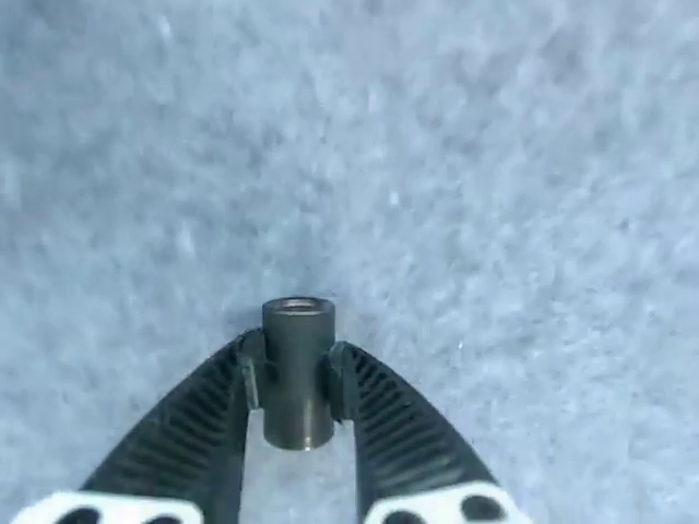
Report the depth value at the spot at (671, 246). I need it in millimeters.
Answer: 125 millimeters
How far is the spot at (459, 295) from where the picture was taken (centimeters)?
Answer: 13.2 centimeters
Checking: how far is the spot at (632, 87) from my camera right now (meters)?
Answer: 0.114 meters
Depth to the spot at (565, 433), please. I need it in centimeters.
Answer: 14.4 centimeters
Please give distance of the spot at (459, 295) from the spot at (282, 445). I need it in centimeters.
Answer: 5.9 centimeters
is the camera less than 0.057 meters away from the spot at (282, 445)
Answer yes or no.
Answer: no
